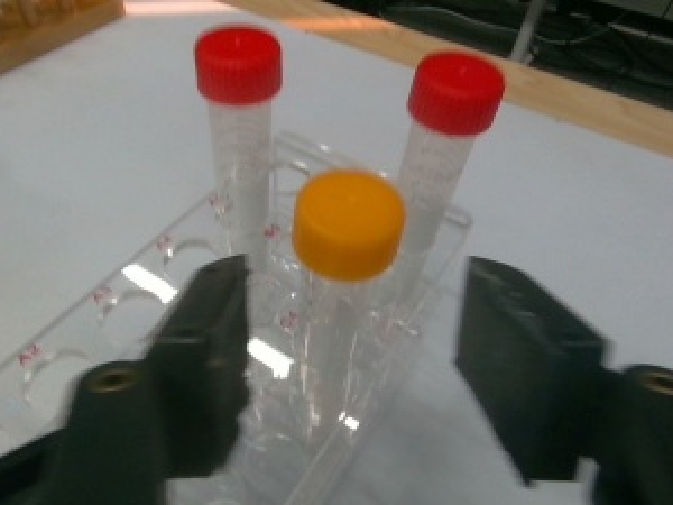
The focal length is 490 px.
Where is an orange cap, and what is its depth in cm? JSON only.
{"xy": [348, 207], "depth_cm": 8.9}
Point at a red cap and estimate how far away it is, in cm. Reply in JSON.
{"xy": [236, 50], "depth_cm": 11.2}
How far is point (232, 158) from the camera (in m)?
0.13
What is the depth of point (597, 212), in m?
0.27
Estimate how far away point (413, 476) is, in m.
0.17
